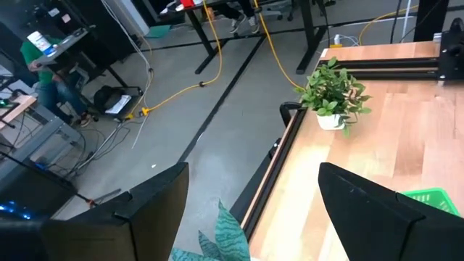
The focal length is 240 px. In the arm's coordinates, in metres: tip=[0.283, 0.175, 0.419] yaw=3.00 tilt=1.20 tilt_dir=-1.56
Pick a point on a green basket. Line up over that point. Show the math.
Green basket: at (432, 196)
Spot straight below the gripper: below the image
Offset right in the image: about 0.205 m
Offset up in the image: about 0.145 m
Image right, in the arm's axes = (cos(yaw), sin(yaw)) = (cos(3.00), sin(3.00)) = (-0.990, 0.141)
Image up, in the arm's axes = (-sin(yaw), cos(yaw)) = (-0.141, -0.990)
Move = offset right * image right + offset up * image up = 0.205 * (-0.990, 0.141) + 0.145 * (-0.141, -0.990) = (-0.223, -0.115) m
New position = tip + move = (0.283, 0.175) + (-0.223, -0.115) = (0.060, 0.060) m
Length of the move = sqrt((-0.223)^2 + (-0.115)^2) = 0.251 m
Lined up to begin with (within 0.02 m)? 0.251 >= 0.02, so no
